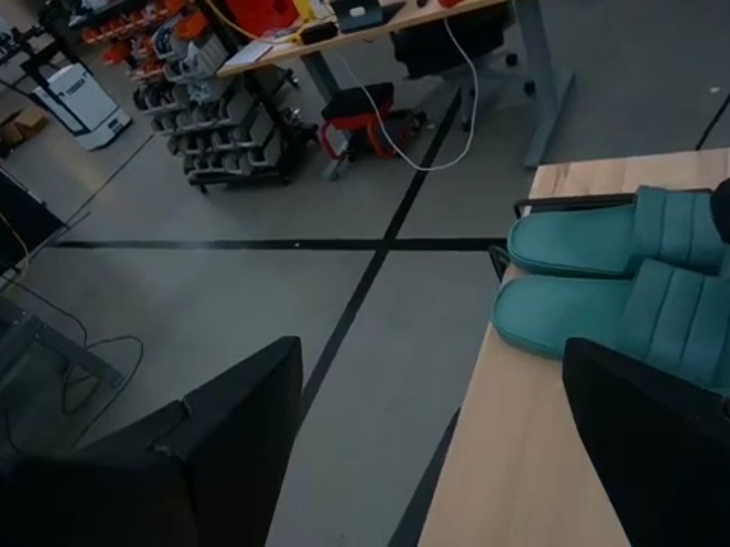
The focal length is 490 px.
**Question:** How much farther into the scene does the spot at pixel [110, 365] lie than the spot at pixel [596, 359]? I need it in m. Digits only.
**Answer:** 2.51

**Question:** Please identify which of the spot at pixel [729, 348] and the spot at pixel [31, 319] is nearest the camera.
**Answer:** spot at pixel [729, 348]

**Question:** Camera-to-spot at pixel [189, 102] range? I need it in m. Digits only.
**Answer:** 2.93

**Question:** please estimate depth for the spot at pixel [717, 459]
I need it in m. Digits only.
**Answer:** 0.06

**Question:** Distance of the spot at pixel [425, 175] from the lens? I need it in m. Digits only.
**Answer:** 2.57

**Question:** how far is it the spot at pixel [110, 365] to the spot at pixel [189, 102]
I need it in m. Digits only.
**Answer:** 1.54

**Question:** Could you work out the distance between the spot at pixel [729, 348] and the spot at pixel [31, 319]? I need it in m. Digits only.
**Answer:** 2.56

